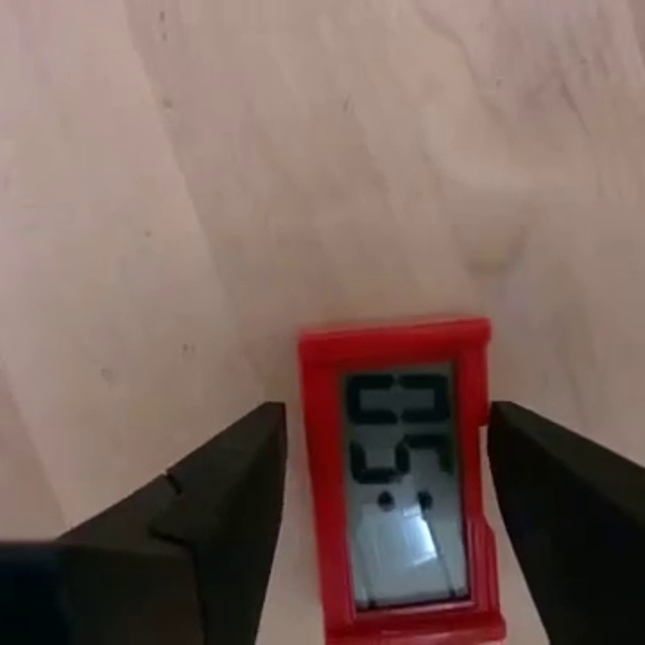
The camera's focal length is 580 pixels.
The lateral shift required before the jaws line up with the grey digit display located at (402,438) is 0.1 inches to the right.
Before approaching the red timer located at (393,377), the arm must first move 0.0 inches to the right and 0.3 inches up.
Relative to the camera, the red timer sits at a depth of 4.3 inches.
